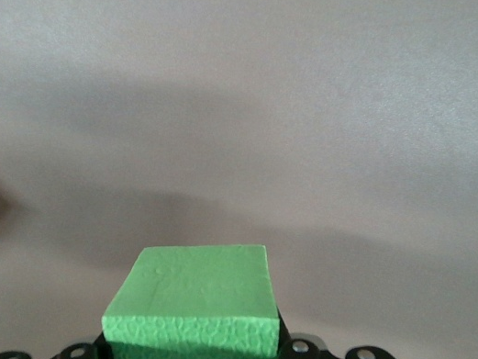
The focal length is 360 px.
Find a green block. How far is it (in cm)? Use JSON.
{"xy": [190, 323], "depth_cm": 11.6}
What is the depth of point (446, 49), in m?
0.222
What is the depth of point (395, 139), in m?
0.237
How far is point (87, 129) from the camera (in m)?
0.264
